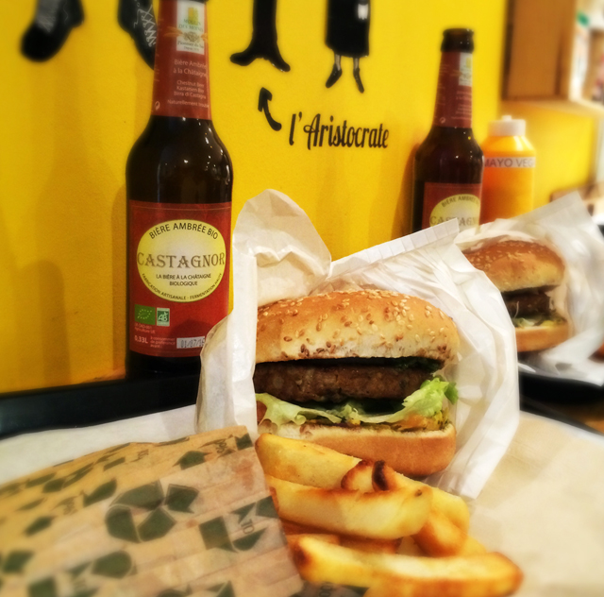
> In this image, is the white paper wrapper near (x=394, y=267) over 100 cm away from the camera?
No
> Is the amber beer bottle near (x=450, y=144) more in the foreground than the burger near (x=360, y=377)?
No
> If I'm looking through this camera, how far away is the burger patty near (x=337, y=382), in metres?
0.455 m
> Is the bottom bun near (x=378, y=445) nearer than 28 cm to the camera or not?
No
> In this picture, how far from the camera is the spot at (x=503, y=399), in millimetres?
455 mm
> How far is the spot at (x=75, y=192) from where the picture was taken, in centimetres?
49.1 cm
